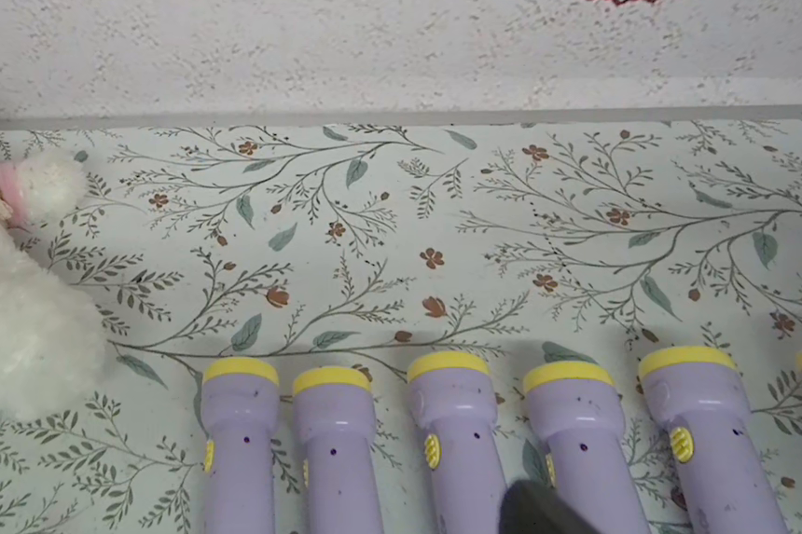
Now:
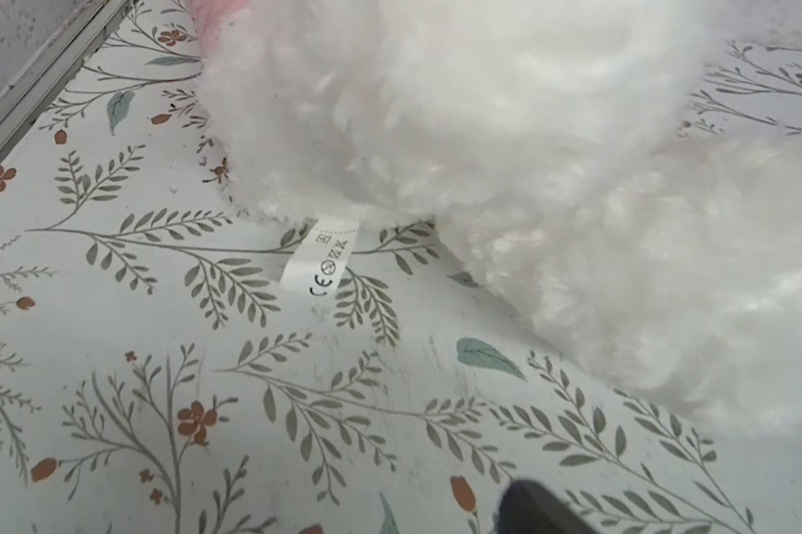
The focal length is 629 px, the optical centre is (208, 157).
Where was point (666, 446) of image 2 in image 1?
[95, 414]
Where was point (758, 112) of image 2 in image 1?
[209, 182]
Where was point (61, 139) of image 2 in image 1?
out of view
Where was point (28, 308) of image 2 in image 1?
out of view
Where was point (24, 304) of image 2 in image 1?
out of view
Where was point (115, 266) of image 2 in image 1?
out of view
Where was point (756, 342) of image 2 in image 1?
[9, 383]
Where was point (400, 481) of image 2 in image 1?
out of view
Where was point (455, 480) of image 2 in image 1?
out of view
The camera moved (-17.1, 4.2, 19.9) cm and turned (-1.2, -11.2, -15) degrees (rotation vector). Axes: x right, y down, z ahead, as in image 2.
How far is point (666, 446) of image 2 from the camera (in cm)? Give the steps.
Same point in image 1: (95, 414)
Lens distortion: small, but non-square pixels can throw off triangulation
Estimated depth ≈ 19.8 cm
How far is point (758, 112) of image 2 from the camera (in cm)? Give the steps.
Same point in image 1: (209, 182)
Lens distortion: small
With the camera's turn undone = (209, 182) rotated by (1.2, 11.2, 15) degrees = (327, 185)
Shift in x = 327 - 758 = -431 px
Pixels from centre = 327 - 208 = 119 px
Depth = (focal length * move right - pixels from centre * move ahead) / shift = (629 * (-17.1) - 119 * 19.9) / (-431) = (-10755.9 - 2368.1) / (-431) = -13124 / (-431) = 30.5 cm
